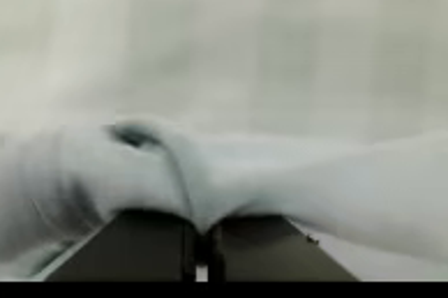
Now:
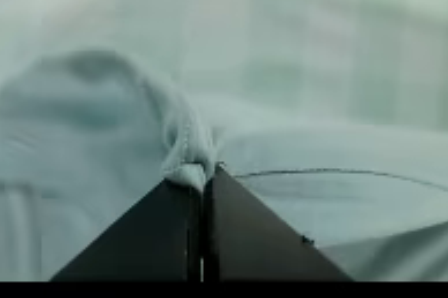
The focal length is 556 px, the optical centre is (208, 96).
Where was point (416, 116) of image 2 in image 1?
out of view
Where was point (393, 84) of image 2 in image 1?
out of view
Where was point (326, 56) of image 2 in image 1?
out of view
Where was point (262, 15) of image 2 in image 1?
out of view
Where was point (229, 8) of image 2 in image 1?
out of view
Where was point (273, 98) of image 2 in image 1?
out of view
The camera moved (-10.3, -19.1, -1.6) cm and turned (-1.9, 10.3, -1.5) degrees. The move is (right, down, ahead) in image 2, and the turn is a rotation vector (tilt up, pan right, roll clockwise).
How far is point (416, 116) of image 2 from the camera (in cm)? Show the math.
Same point in image 1: out of view, so can't triangulate
Depth ≈ 36.8 cm
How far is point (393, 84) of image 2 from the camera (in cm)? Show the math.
Same point in image 1: out of view, so can't triangulate
Depth ≈ 35.9 cm
